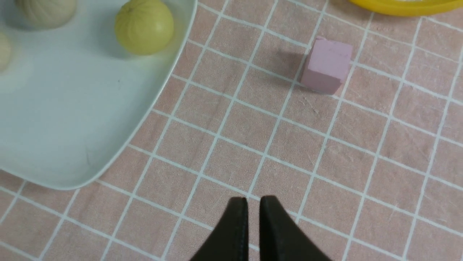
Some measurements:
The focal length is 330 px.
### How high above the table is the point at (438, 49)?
approximately 0mm

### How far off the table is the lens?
approximately 300mm

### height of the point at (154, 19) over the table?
approximately 44mm

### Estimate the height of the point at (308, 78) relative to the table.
approximately 18mm

